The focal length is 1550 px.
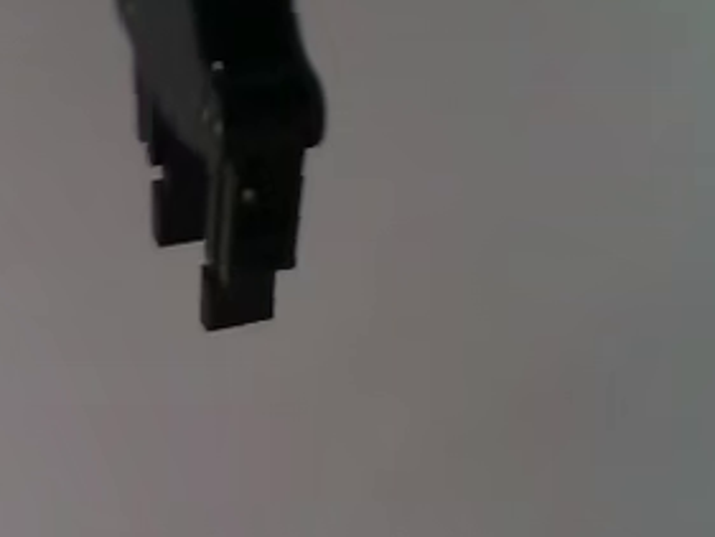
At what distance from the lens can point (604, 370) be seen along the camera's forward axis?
2.183 ft

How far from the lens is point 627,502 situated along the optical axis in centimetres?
63.9

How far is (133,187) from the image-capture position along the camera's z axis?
28.95 inches

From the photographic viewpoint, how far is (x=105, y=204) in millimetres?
733

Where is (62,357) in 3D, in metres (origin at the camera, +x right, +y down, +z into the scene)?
(-0.135, 0.041, 0.702)

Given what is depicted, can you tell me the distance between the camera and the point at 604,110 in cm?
72.1

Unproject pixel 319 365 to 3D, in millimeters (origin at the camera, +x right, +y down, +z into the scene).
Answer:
(-17, 43, 682)

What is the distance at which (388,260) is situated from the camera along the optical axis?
2.294ft

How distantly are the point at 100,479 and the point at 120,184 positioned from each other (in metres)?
0.15

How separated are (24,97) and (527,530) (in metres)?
0.33

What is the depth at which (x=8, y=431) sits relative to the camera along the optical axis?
690 millimetres

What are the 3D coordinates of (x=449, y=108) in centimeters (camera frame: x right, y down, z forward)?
(4.2, -7.4, 73.0)

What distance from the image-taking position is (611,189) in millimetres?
703

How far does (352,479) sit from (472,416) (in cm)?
5.7

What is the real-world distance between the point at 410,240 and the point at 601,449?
0.13 m

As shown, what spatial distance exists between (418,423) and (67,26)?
0.918ft

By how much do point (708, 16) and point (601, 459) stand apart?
221 mm

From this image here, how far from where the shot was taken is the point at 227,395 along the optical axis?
682 mm
